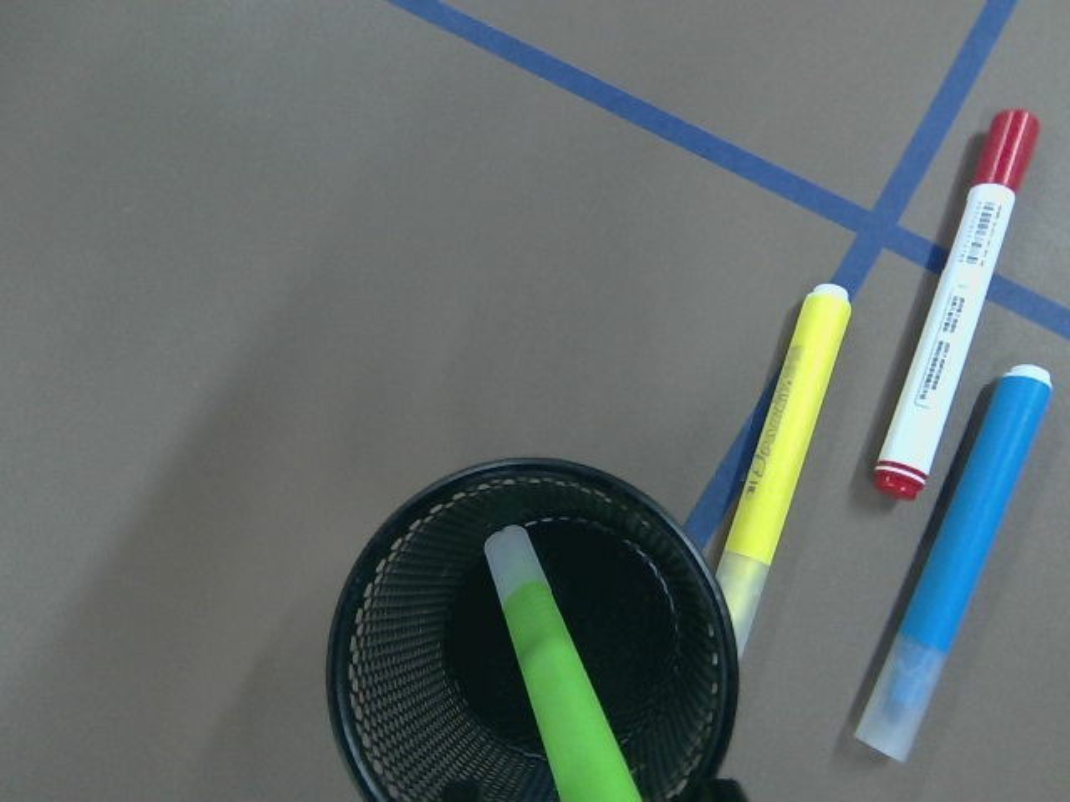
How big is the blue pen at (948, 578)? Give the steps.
Actual size ≈ 13.2 cm
Edges: (879, 748), (1035, 366)
Size in pixels = √((1035 - 879)² + (748 - 366)²) = 413 px
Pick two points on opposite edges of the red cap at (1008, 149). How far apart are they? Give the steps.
Actual size ≈ 1.6 cm
Edges: (985, 142), (1031, 157)
Size in pixels = √((1031 - 985)² + (157 - 142)²) = 48 px
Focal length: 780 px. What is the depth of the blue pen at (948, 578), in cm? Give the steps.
Depth = focal length × actual size / size in pixels = 780 × 13.2 / 413 = 24.9 cm
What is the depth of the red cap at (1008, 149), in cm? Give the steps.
Depth = focal length × actual size / size in pixels = 780 × 1.6 / 48 = 26.0 cm
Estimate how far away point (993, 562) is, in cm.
25.0
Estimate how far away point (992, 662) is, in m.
0.244
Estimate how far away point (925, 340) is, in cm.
25.9
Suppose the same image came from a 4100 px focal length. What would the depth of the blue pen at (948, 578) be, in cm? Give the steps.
Depth = focal length × actual size / size in pixels = 4100 × 13.2 / 413 = 131.0 cm
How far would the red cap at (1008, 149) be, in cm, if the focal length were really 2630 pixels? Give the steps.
Depth = focal length × actual size / size in pixels = 2630 × 1.6 / 48 = 87.7 cm
